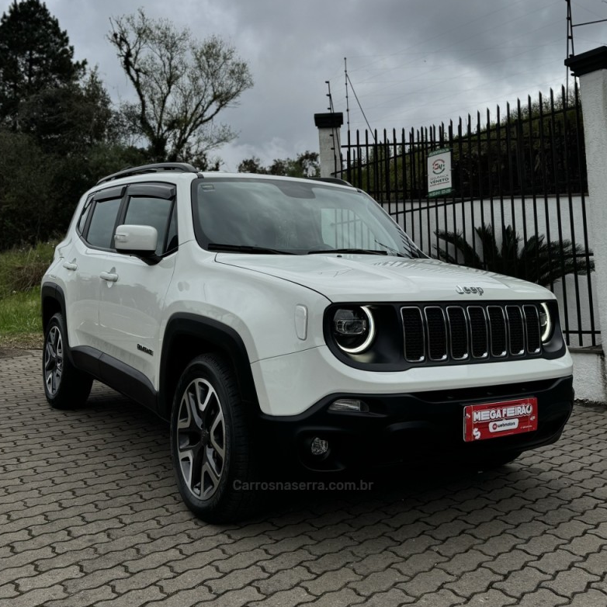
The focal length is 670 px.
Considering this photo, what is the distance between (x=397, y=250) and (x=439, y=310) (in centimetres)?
132

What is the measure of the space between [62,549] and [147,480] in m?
1.05

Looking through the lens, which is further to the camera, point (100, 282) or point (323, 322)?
point (100, 282)

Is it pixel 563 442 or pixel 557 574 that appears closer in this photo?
pixel 557 574

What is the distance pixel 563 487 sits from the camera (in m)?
4.07

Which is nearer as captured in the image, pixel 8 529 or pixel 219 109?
pixel 8 529

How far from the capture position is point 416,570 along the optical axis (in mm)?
2956

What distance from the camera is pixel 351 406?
9.52ft

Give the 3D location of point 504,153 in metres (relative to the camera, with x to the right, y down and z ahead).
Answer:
(3.15, -2.35, 10.57)

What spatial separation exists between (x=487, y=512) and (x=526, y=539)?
0.36 m

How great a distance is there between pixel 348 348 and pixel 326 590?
1010mm

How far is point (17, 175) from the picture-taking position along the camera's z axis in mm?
31794

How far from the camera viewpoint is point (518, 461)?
461 cm

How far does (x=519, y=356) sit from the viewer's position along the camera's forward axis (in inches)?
134

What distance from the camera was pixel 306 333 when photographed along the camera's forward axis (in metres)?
2.93

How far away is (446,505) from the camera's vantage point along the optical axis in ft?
12.3

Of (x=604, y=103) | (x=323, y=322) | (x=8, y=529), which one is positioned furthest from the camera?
(x=604, y=103)

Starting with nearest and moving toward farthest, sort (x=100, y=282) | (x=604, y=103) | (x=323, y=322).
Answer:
1. (x=323, y=322)
2. (x=100, y=282)
3. (x=604, y=103)

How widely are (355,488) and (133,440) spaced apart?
206 centimetres

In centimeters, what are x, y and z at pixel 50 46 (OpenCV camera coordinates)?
(-1734, -1761, 4627)

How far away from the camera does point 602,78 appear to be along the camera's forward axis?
6.18 metres

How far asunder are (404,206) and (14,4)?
48489mm

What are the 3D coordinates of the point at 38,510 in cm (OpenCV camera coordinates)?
(-146, 114, 372)
